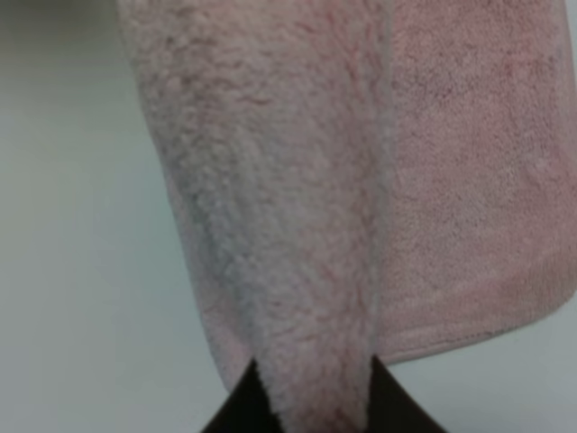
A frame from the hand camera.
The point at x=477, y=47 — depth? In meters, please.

0.201 m

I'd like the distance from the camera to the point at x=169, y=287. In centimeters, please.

20.9 cm

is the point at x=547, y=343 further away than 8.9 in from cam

no

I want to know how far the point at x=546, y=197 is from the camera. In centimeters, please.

21.0 cm

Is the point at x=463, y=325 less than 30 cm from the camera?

yes

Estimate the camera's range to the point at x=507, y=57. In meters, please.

0.202 m

